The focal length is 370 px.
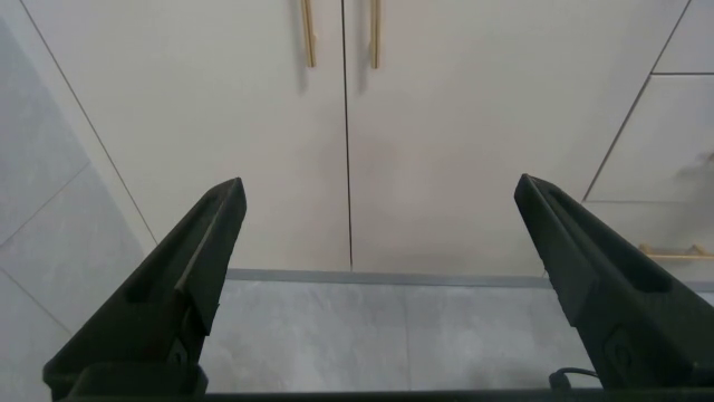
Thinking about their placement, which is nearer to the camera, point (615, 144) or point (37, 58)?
point (37, 58)

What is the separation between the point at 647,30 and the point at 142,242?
2.985ft

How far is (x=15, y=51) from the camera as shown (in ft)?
1.567

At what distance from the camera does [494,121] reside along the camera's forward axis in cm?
54.4

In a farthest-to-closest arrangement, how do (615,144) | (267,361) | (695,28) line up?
(267,361) > (615,144) > (695,28)

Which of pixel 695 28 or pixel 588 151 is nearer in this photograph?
pixel 695 28

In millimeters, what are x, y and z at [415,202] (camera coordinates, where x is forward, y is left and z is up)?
(660, -108, 7)

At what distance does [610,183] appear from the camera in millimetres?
615

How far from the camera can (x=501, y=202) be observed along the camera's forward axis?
652mm

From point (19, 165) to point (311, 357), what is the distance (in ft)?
1.988

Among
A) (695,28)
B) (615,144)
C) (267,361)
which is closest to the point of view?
(695,28)

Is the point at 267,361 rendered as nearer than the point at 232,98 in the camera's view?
No

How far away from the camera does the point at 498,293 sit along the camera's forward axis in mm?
880

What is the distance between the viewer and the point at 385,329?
82.5 centimetres

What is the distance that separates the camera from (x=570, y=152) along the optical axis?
22.65 inches

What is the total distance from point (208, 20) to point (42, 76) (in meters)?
0.270

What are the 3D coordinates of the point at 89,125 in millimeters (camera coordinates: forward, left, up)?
(562, 418, 127)

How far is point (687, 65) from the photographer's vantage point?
1.565 ft

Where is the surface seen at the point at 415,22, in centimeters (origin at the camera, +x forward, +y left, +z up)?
(45.4, -7.5, 23.1)

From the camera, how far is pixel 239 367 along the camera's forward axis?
0.767 meters

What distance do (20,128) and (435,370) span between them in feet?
2.686

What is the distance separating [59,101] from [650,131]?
89.7cm

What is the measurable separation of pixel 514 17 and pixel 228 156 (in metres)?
0.463
